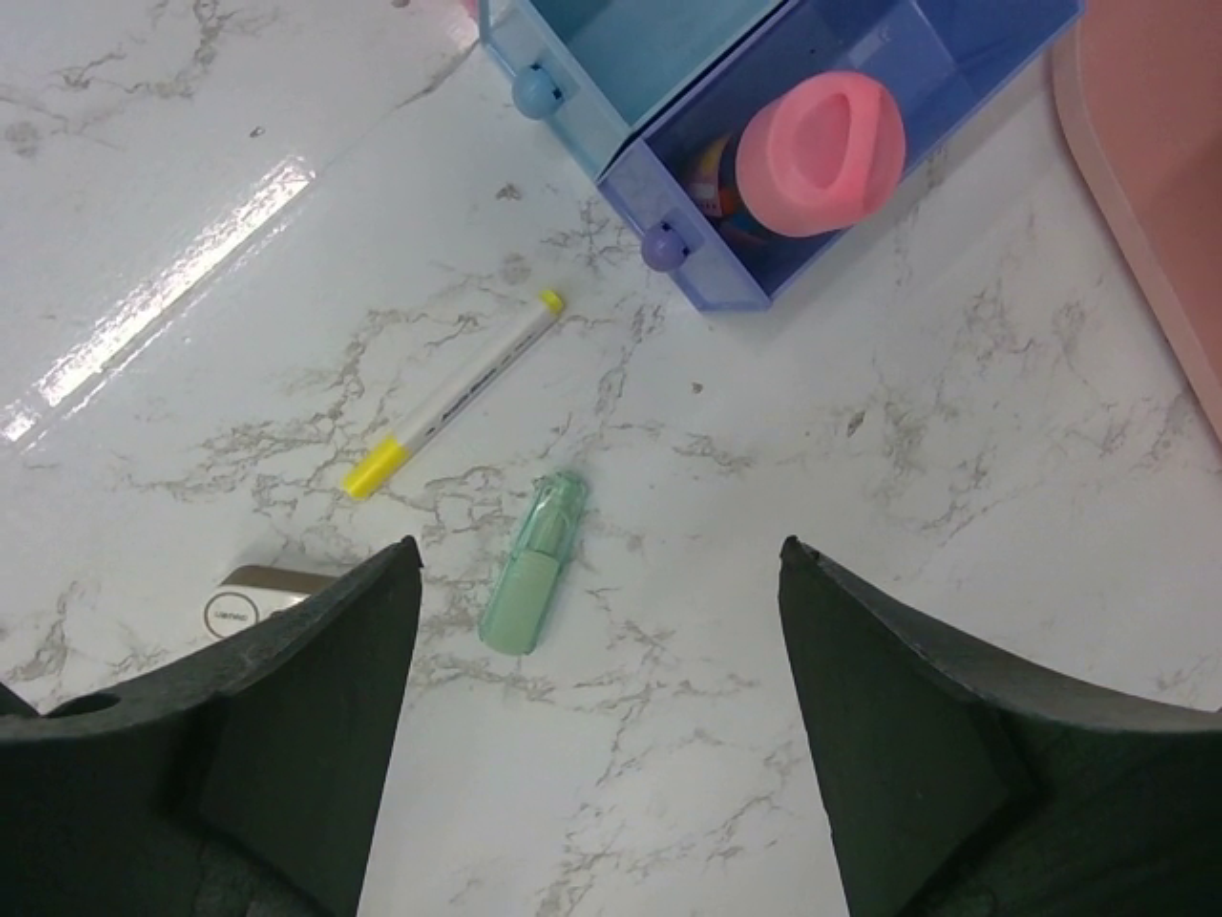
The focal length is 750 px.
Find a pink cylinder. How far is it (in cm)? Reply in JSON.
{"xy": [821, 153], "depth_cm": 20.3}
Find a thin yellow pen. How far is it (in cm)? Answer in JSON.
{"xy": [455, 390], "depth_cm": 31.9}
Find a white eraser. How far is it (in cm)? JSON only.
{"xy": [249, 602], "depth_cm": 29.9}
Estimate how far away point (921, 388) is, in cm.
36.1
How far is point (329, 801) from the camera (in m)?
0.101
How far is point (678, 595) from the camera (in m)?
0.357
